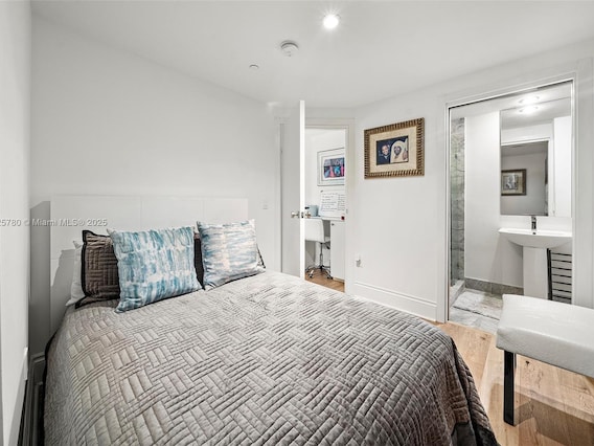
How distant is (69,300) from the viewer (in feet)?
5.80

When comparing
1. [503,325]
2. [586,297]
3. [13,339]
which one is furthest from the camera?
[586,297]

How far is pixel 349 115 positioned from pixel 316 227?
1.83m

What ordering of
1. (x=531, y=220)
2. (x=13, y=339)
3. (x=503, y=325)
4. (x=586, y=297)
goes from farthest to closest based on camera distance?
(x=531, y=220) → (x=586, y=297) → (x=503, y=325) → (x=13, y=339)

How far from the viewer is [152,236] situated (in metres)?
1.71

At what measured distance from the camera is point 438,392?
101 cm

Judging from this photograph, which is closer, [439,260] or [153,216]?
[153,216]

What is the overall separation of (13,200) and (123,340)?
0.66 metres

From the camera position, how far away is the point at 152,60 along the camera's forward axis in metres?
2.25

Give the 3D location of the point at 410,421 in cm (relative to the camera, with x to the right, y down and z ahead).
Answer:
(35, 61, 83)

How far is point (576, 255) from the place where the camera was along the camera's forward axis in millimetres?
1973

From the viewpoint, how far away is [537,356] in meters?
1.38

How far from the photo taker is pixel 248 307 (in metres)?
1.49

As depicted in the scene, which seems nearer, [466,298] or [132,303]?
[132,303]

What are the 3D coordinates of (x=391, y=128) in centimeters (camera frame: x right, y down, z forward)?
(105, -105, 301)

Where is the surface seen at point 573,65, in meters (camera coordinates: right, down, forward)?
(2.05, -1.16, 1.96)

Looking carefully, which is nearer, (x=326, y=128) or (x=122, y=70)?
(x=122, y=70)

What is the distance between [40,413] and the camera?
151cm

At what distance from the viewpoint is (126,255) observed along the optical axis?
1574mm

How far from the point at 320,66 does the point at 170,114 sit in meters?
1.32

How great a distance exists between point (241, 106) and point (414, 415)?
2892 millimetres

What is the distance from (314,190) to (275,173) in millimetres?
1926

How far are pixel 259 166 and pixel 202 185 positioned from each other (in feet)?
2.42
